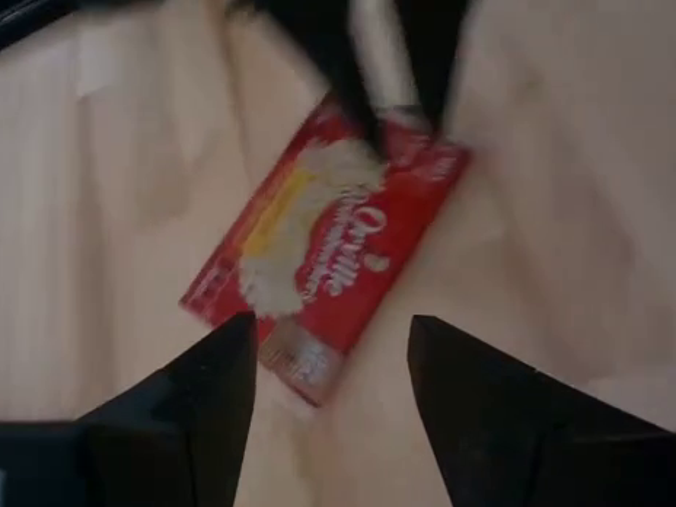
distance camera pixel (223, 153)
(in mm)
=> 330 mm
Give me the depth of pixel (340, 362). (in mm)
=> 252 mm
How much farther than pixel (332, 80) is pixel (357, 383) from the camera? (in mm)
=> 87 mm
